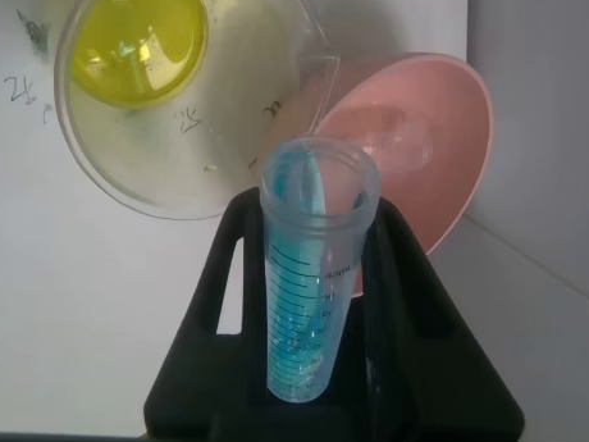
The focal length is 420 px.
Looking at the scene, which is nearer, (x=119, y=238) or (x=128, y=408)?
(x=119, y=238)

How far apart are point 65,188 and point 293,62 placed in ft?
0.473

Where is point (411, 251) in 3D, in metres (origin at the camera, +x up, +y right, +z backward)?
(-0.007, 0.027, -0.099)

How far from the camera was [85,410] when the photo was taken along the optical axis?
30.5 cm

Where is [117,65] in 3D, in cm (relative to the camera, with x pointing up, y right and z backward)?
(7.3, -8.3, -19.1)

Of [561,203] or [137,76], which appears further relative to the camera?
[561,203]

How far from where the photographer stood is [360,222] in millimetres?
109

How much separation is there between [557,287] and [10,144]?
0.429 metres

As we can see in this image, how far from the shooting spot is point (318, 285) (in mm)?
119

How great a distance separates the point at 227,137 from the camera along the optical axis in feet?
0.807

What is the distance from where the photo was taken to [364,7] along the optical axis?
0.246m

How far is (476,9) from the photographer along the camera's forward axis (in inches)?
11.20

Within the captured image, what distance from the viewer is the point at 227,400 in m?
0.067

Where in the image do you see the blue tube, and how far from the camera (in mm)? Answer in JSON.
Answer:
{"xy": [309, 265], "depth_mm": 114}

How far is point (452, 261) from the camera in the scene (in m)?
0.505

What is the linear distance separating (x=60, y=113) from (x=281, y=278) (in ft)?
0.477

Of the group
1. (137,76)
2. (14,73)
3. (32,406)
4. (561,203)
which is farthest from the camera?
(561,203)

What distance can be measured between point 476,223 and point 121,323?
348mm
